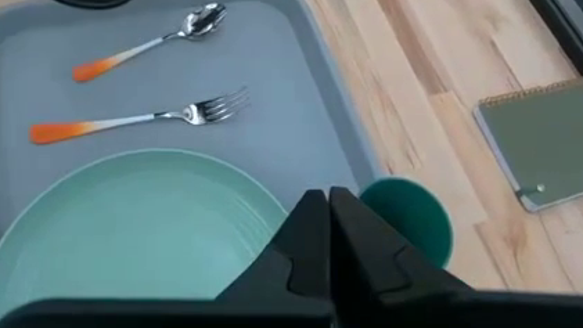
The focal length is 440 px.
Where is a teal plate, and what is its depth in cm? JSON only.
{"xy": [150, 227], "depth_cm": 38.8}
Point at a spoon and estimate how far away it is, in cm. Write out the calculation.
Pixel: (202, 21)
Edge pixels: (77, 81), (227, 9)
Span in pixels = √((227 - 77)² + (81 - 9)²) = 166 px
True span ≈ 18.6 cm
Depth = focal length × true span / span in pixels = 440 × 18.6 / 166 = 49.3 cm
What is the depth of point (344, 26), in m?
0.547
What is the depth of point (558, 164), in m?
0.492
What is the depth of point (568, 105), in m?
0.532
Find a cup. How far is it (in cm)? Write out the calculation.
Pixel: (407, 206)
Edge pixels: (377, 180), (452, 247)
Span in pixels = √((452 - 377)² + (247 - 180)²) = 101 px
True span ≈ 7.4 cm
Depth = focal length × true span / span in pixels = 440 × 7.4 / 101 = 32.2 cm
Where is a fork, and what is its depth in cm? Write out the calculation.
Pixel: (213, 110)
Edge pixels: (32, 140), (248, 101)
Span in pixels = √((248 - 32)² + (140 - 101)²) = 219 px
True span ≈ 21.3 cm
Depth = focal length × true span / span in pixels = 440 × 21.3 / 219 = 42.8 cm
